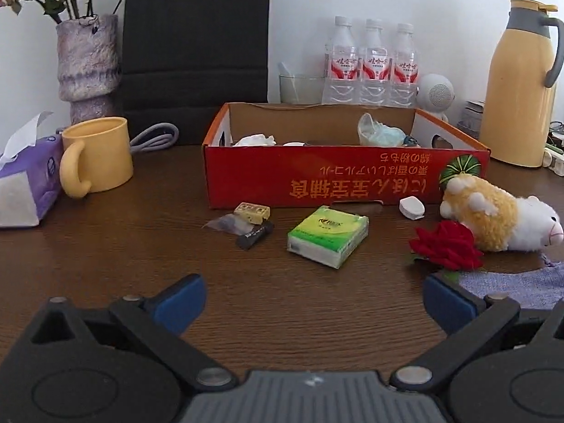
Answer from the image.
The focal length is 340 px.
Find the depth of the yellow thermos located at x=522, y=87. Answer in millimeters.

Depth: 508 mm.

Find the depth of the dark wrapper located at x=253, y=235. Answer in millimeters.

Depth: 310 mm.

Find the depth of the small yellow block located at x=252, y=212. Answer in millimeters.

Depth: 337 mm.

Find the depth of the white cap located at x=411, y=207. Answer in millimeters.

Depth: 363 mm.

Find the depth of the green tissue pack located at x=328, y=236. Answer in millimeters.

Depth: 287 mm.

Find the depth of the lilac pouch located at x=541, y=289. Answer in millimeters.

Depth: 244 mm.

